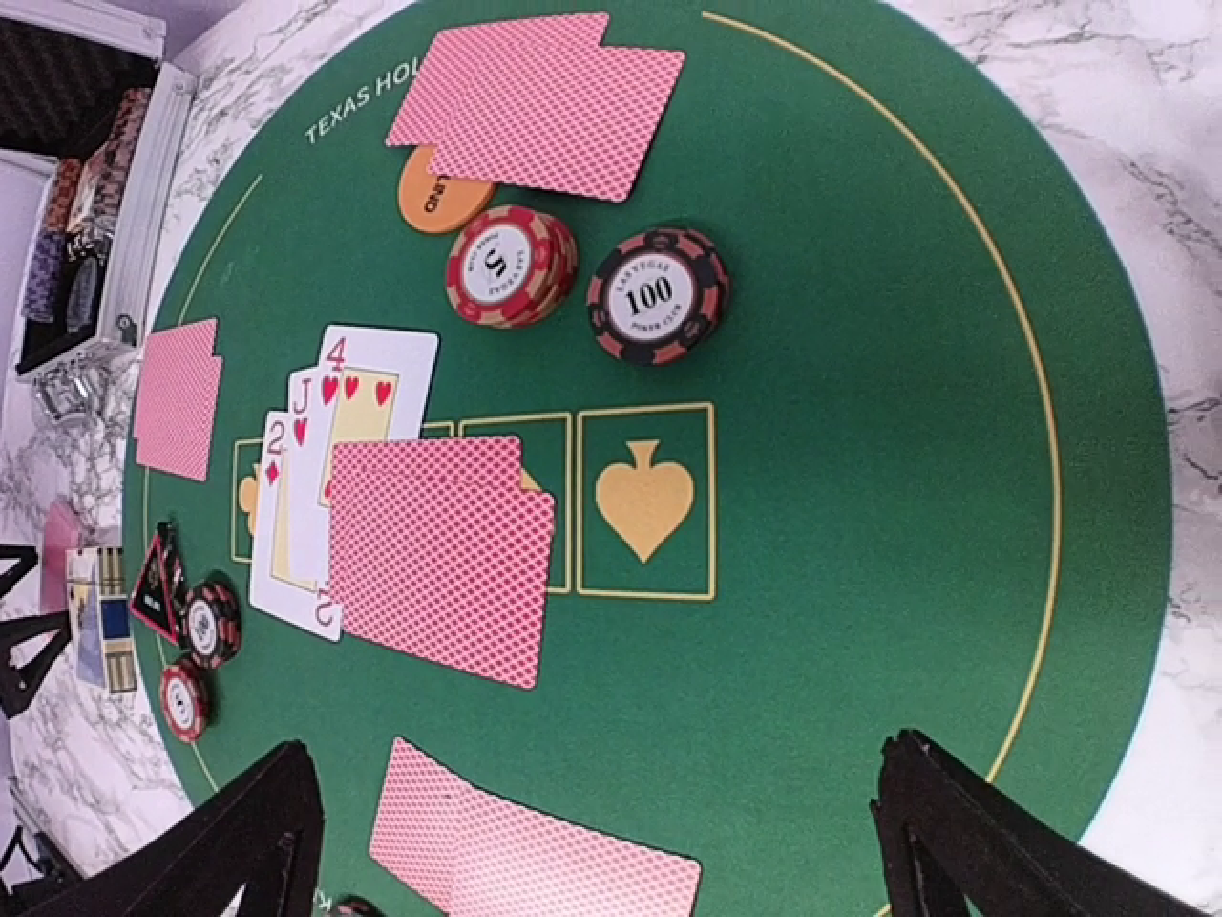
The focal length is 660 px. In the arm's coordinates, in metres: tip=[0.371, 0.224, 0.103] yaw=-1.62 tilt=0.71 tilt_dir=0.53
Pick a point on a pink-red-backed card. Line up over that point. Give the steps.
Pink-red-backed card: pixel (566, 119)
Where the gripper would land: (737, 674)
Error right in the picture ~ -0.049 m
Error up in the picture ~ 0.184 m
Picture right, in the arm's axes = (cos(yaw), sin(yaw)) = (cos(-1.62), sin(-1.62)) = (-0.049, -0.999)
Picture up, in the arm's axes = (-sin(yaw), cos(yaw)) = (0.999, -0.049)
Move = error right * picture right + error up * picture up = -0.049 * (-0.049, -0.999) + 0.184 * (0.999, -0.049) = (0.186, 0.040) m
Goal = tip + move = (0.371, 0.224) + (0.186, 0.040) = (0.557, 0.264) m
Distance to move = sqrt(0.186**2 + 0.040**2) = 0.190 m
Lined up to begin with (within 0.02 m)? 0.190 >= 0.02, so no
